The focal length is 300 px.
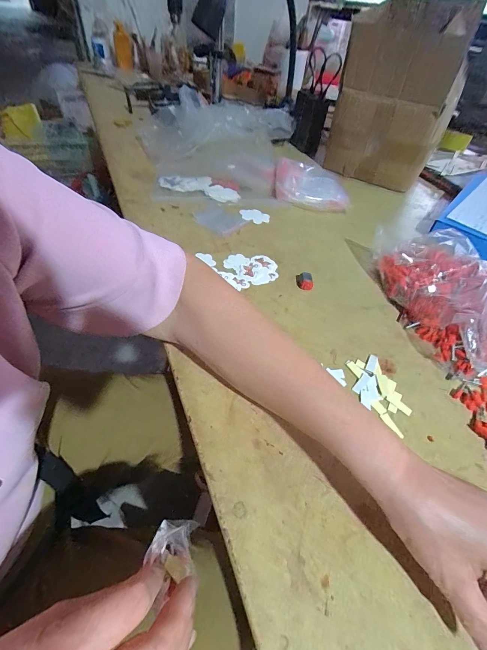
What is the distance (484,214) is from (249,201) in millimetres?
505

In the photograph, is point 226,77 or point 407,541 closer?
point 407,541

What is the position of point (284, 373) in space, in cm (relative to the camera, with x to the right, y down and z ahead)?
(3.3, 3.9, 24.0)

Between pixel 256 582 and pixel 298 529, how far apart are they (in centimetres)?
5.0

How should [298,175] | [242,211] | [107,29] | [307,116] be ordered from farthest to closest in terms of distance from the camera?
[107,29] > [307,116] > [298,175] > [242,211]

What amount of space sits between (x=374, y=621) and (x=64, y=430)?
1.233 feet

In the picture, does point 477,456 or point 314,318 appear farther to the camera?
point 314,318

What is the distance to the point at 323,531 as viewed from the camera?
9.90 inches

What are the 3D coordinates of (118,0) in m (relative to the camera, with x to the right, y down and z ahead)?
(-0.487, -1.270, 1.166)

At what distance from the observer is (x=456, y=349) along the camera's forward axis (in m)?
0.396

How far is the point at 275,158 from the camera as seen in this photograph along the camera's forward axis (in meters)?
0.706

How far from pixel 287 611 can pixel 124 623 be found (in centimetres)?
11.8

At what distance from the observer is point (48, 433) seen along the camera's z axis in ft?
1.253

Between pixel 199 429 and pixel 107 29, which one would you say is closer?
pixel 199 429

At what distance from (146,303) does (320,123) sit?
949 millimetres

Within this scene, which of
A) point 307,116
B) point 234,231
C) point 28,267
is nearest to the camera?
point 28,267

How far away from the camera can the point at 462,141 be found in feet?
3.593

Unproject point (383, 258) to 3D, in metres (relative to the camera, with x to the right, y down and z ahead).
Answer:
(0.238, -0.113, 0.508)

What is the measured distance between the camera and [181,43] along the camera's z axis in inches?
46.32

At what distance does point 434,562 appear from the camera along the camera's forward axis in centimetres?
19.6

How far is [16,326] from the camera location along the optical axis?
23.6 centimetres

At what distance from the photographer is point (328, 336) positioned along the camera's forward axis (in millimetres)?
402

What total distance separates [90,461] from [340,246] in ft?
1.749
